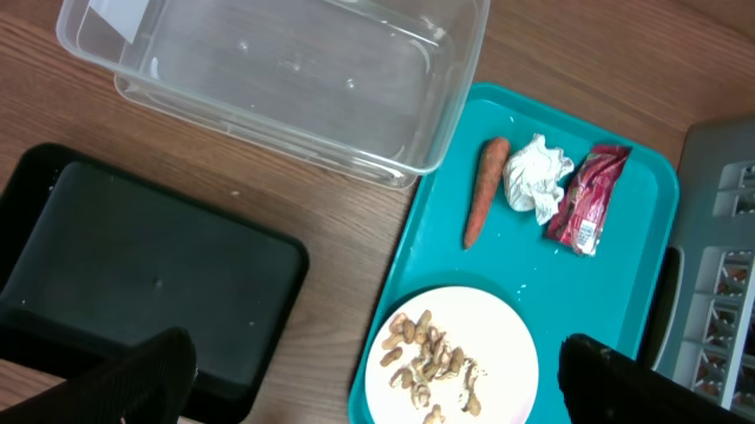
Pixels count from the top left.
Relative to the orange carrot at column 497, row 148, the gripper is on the left.
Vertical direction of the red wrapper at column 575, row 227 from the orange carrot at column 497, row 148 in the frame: down
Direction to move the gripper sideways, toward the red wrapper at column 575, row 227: right.
